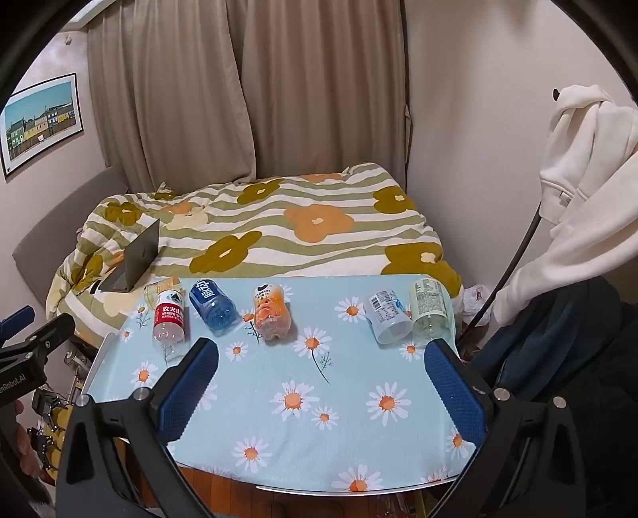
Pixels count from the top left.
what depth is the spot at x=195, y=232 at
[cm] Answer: 105.4 centimeters
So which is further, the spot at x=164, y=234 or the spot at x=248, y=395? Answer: The spot at x=164, y=234
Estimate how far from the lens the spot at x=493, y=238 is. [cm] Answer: 70.2 centimeters
